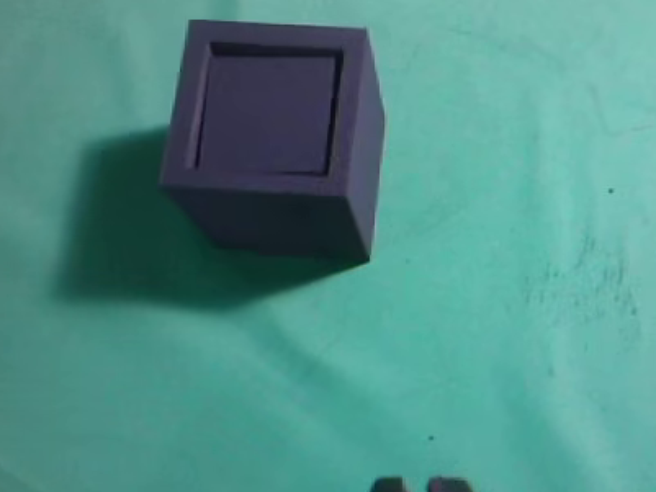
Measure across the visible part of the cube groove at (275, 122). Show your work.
True size ≈ 11.0 cm
Endpoints: (262, 253), (285, 25)
Size in pixels = √((285 − 262)² + (253 − 25)²) = 229 px
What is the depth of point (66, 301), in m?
0.412
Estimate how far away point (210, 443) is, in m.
0.385
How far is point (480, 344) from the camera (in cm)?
39.4
